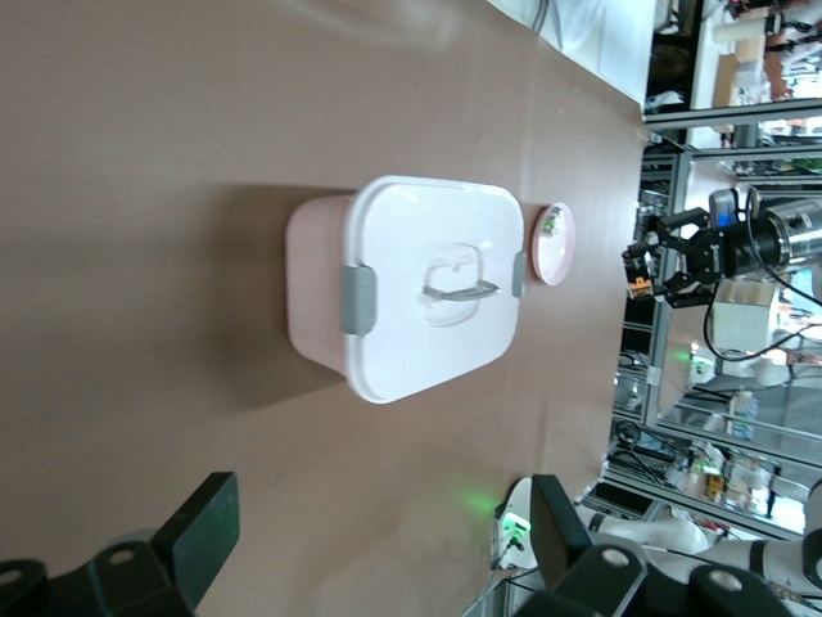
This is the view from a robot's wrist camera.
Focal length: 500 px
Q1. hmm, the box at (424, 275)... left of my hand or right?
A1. right

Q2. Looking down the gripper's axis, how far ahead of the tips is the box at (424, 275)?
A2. around 390 millimetres

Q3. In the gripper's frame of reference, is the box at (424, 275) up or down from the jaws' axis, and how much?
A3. up by 70 millimetres

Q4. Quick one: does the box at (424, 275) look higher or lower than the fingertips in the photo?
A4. higher

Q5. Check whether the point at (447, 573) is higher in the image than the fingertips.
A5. no

